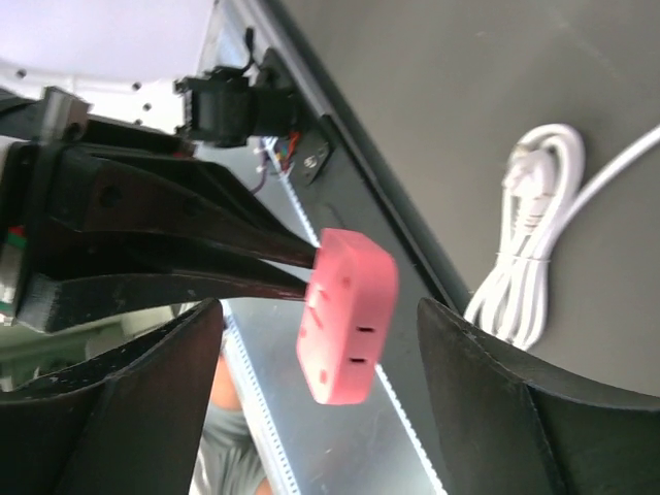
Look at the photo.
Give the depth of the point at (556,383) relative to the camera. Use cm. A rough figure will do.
7 cm

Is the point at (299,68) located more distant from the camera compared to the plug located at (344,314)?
yes

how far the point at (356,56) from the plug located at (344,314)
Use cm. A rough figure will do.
37 cm

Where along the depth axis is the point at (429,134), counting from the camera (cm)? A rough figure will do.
37 cm

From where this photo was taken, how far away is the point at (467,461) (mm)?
97 mm

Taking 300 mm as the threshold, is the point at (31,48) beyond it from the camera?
yes

